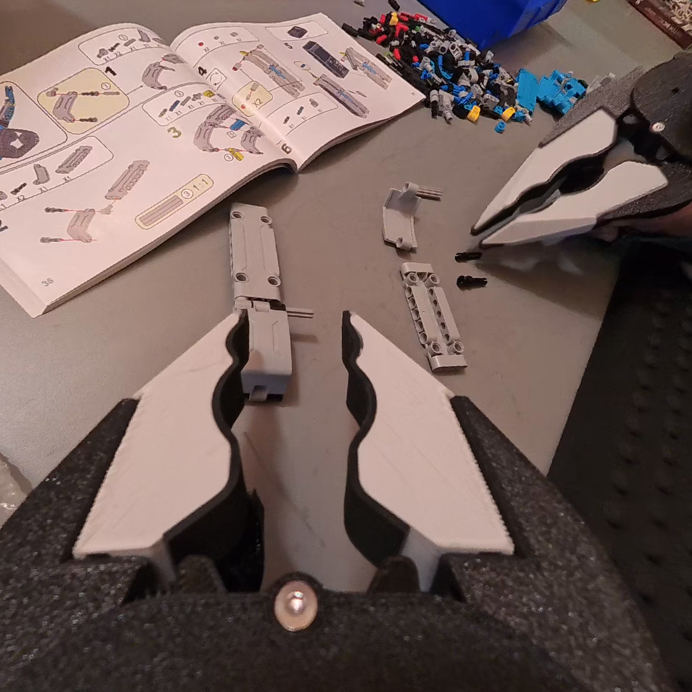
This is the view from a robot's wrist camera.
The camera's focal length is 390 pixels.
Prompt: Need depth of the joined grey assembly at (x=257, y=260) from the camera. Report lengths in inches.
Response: Close to 7.9 inches.

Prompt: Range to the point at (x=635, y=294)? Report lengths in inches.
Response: About 13.3 inches.

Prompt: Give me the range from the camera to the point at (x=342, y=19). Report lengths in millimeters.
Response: Depth: 386 millimeters.

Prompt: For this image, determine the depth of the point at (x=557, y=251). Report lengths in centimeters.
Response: That's 34.8 centimeters.

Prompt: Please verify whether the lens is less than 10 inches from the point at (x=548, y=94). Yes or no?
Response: No

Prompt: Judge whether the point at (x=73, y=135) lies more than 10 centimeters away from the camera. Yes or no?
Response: Yes

